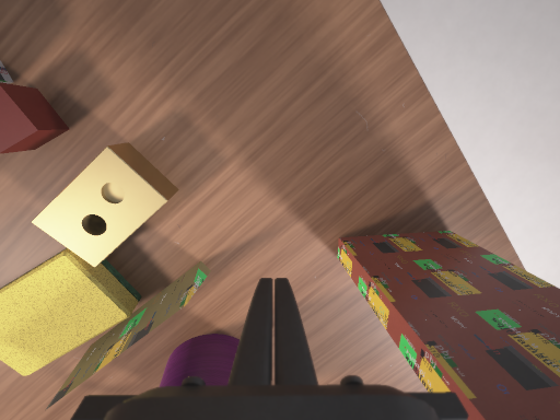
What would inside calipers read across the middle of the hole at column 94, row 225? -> approx. 15 millimetres
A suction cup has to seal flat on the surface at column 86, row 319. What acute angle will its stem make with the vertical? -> approx. 0°
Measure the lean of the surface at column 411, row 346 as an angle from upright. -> approx. 0°
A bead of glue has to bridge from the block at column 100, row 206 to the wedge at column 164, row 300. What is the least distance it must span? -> approx. 52 millimetres
